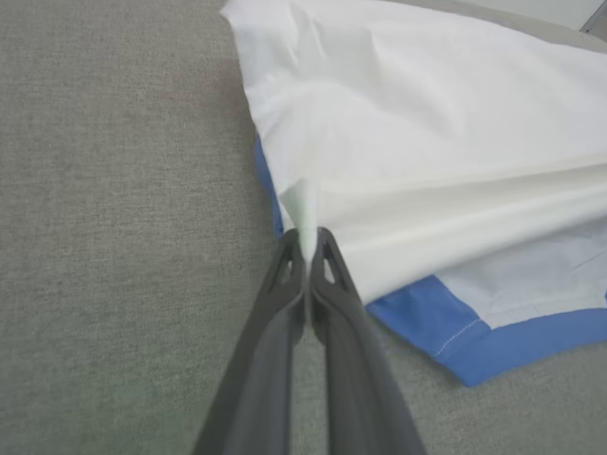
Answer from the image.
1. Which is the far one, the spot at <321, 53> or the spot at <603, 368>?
The spot at <603, 368>
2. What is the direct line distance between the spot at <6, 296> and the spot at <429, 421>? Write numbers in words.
Nineteen centimetres
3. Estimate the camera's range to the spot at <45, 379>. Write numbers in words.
Thirteen centimetres
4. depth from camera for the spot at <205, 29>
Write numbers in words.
Twenty-four centimetres
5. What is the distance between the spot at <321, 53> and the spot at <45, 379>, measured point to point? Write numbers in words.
Nineteen centimetres
